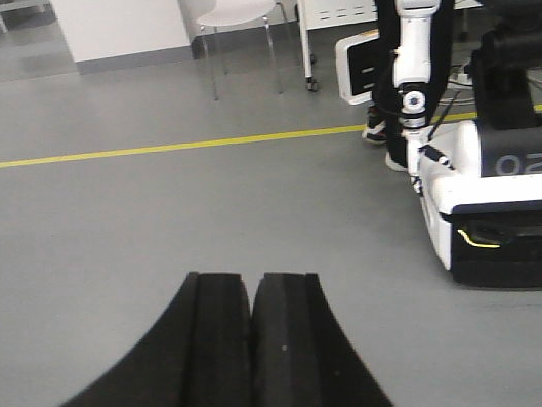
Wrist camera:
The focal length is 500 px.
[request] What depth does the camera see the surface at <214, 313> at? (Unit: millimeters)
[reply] 111 millimeters
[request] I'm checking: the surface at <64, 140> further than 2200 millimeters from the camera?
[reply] yes
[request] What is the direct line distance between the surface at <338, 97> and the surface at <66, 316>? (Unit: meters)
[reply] 1.829 meters
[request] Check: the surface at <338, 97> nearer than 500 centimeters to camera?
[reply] yes
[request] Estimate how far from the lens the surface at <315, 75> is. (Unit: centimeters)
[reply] 316.8 centimeters
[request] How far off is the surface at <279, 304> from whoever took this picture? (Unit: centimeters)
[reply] 11.2 centimeters
